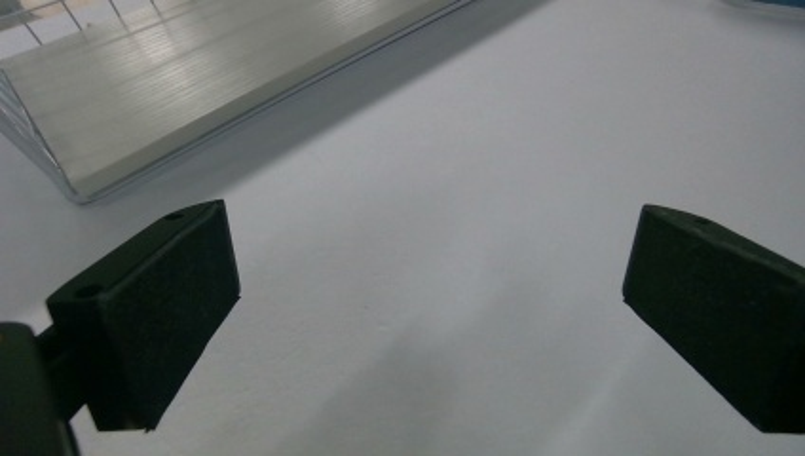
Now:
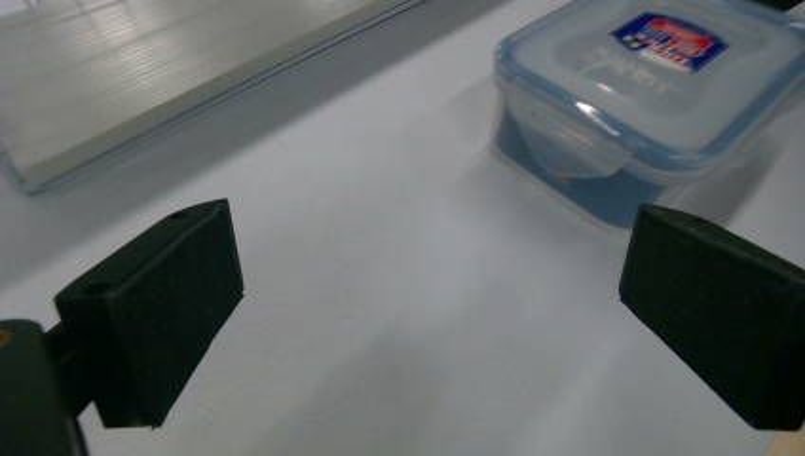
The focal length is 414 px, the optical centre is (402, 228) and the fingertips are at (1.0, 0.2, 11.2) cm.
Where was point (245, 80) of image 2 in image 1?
[279, 93]
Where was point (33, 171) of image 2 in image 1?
[83, 183]
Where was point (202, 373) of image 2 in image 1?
[239, 375]
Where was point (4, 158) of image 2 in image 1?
[58, 171]
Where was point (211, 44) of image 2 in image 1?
[247, 60]
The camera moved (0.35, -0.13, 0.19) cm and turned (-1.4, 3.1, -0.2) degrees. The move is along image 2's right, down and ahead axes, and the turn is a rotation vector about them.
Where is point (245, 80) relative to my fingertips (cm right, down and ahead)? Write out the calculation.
In image 1: (279, 93)
Lens distortion: small
With the camera's turn undone = (279, 93) rotated by (1.4, -3.1, 0.2) degrees = (254, 79)
Shift in x = 254 − 245 = 9 px, too small to triangulate
Estimated depth ≈ 22.5 cm
Right of the camera = (x − centre x) × depth / focal length = (245 − 402) × 22.5 / 414 = -8.5 cm
Down from the camera = (y − centre y) × depth / focal length = (80 − 228) × 22.5 / 414 = -8.0 cm
From the fingertips = (right, down, depth) − fingertips = (-8.5, -8.0, 22.5) − (1.0, 0.2, 11.2) = (-9.5, -8.2, 11.3) cm
Between the fingers? no
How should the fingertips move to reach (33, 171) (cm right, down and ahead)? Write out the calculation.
In image 1: (83, 183)
Lens distortion: small, but the parallax is too slight for a reliable depth
Estimated depth ≈ 17.9 cm
Right of the camera ≈ -16.2 cm
Down from the camera ≈ -2.5 cm
From the fingertips = (right, down, depth) − fingertips = (-16.2, -2.5, 17.9) − (1.0, 0.2, 11.2) = (-17.2, -2.7, 6.7) cm
Between the fingers? no
